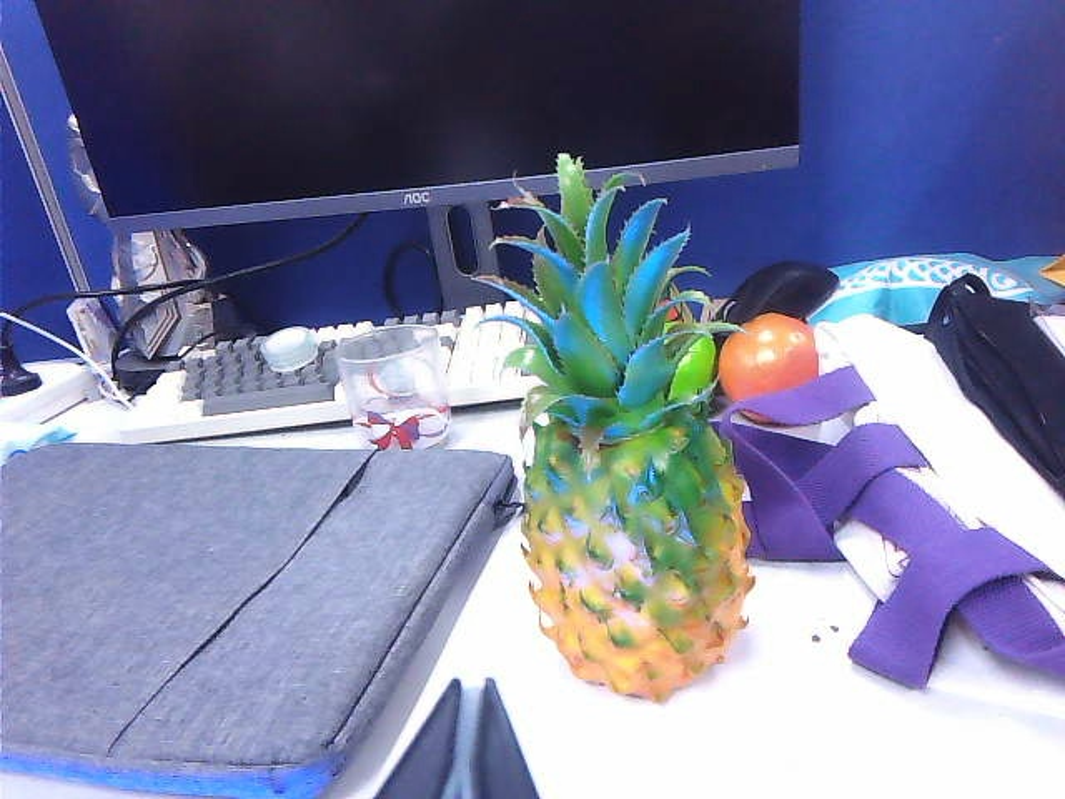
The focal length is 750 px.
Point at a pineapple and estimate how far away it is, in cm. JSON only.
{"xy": [638, 550], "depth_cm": 29.4}
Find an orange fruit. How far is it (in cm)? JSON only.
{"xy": [767, 355], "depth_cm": 51.5}
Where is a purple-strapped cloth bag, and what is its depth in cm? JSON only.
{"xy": [909, 533], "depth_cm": 33.8}
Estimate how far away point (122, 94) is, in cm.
65.5
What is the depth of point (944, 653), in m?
0.322
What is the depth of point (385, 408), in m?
0.554
